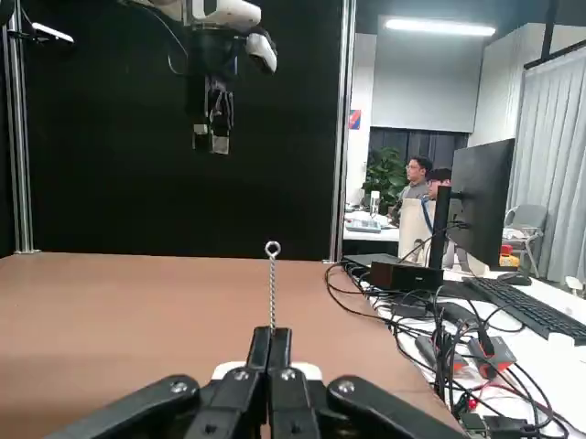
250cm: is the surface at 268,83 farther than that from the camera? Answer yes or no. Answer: no
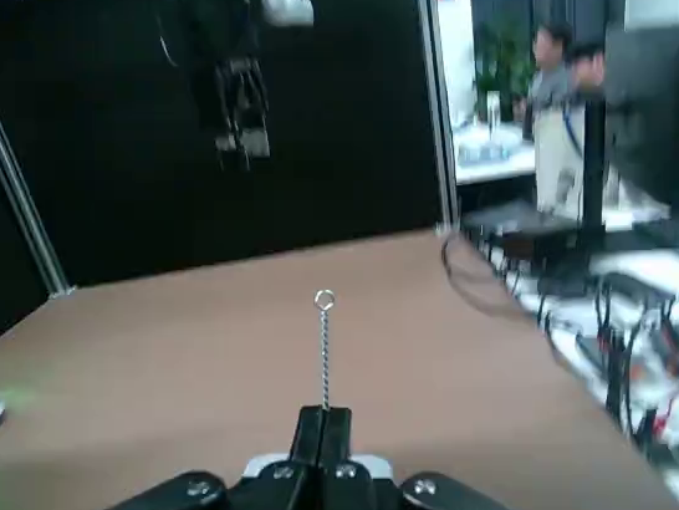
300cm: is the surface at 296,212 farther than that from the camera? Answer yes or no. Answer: no
